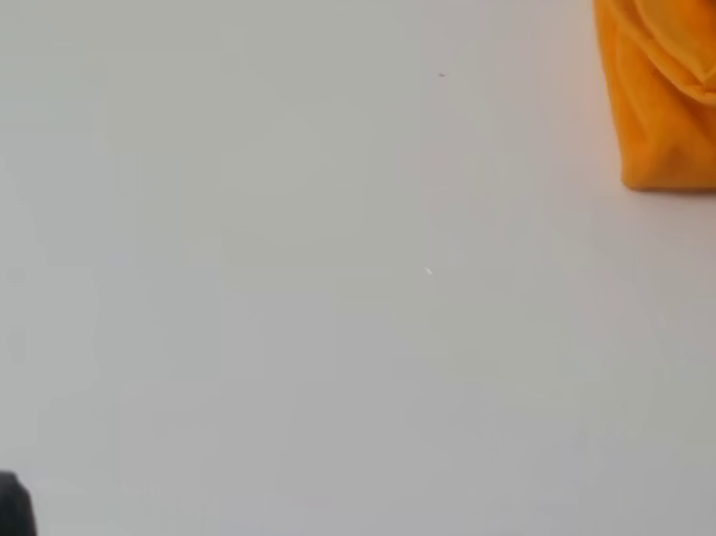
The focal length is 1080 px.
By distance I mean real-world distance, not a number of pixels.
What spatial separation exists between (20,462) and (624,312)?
243 millimetres

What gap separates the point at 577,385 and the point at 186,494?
15.4 centimetres

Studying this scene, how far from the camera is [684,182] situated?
1.569 ft

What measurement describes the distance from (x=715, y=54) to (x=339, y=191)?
17.0 centimetres

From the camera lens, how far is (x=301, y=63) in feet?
1.786

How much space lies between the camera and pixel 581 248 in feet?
1.529

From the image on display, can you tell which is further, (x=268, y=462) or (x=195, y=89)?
(x=195, y=89)

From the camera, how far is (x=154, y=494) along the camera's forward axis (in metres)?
0.398

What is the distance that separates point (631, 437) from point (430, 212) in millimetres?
132

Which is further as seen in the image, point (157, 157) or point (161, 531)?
point (157, 157)

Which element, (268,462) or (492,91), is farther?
(492,91)

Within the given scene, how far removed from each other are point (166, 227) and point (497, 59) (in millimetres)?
189

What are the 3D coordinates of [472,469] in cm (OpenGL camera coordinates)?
(4.2, -7.4, -40.2)

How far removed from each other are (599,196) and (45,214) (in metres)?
0.248

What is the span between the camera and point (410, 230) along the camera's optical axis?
474 millimetres

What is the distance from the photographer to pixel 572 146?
0.503 meters

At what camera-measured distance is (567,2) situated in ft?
1.863

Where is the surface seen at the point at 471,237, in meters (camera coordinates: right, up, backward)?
(0.049, 0.013, -0.471)

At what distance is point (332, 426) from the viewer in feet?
1.360

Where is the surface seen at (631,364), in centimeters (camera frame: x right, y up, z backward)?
(10.7, -3.7, -43.0)

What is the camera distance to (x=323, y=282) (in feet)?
1.500
